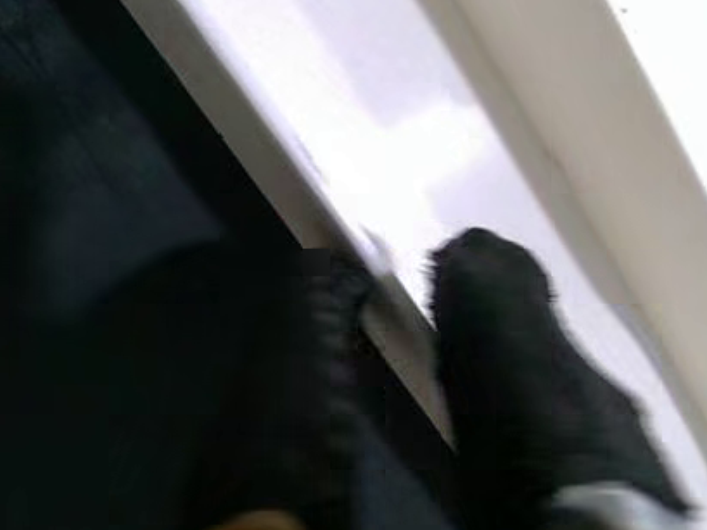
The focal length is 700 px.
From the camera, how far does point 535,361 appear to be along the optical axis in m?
0.07

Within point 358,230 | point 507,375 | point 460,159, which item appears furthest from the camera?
point 460,159

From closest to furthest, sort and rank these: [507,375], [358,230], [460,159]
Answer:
[507,375], [358,230], [460,159]

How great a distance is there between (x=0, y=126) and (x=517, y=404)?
92 mm

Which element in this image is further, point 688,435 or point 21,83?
point 688,435

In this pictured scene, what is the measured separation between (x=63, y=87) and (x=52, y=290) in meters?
0.03

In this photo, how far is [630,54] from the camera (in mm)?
143

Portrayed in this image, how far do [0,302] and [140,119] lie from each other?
38mm

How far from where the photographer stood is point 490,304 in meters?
0.08

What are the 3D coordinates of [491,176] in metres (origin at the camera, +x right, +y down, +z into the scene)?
(0.030, -0.019, 0.153)

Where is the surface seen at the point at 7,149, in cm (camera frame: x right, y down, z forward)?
(-5.6, -1.9, 11.1)

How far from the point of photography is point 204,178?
127 millimetres

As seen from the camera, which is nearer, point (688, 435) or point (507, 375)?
point (507, 375)

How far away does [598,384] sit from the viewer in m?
0.07

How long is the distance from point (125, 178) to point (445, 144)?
67 millimetres

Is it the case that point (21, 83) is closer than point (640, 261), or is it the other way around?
point (21, 83)

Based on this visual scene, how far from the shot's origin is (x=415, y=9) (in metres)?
0.15

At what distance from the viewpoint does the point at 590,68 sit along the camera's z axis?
14.8 centimetres

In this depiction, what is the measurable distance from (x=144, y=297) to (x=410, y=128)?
0.211ft

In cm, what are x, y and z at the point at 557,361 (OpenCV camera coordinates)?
(2.0, 0.9, 6.9)

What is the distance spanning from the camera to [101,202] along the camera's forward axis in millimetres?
117

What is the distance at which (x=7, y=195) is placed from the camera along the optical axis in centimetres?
11.1
